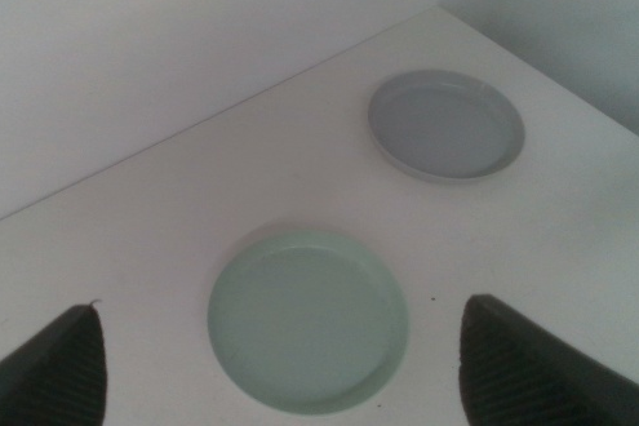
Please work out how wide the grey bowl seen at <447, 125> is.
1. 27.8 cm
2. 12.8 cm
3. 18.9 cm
3
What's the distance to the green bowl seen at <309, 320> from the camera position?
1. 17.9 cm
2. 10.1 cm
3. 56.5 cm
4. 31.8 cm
3
